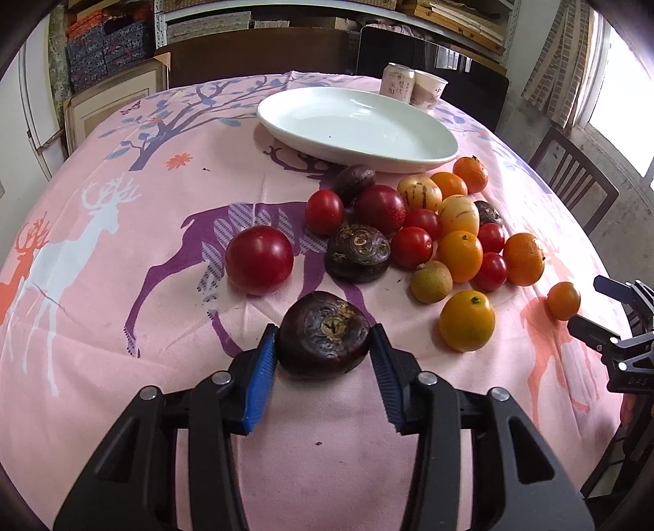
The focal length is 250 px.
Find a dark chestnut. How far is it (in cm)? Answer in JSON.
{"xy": [355, 177], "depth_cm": 17.4}
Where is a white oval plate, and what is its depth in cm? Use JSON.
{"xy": [341, 126], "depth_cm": 29.5}
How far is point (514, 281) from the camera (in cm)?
16.8
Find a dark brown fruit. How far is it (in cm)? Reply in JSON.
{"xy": [323, 332], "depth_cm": 11.0}
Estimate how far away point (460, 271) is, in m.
0.156
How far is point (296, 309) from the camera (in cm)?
11.6
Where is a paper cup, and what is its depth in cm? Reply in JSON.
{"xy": [428, 89], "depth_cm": 37.2}
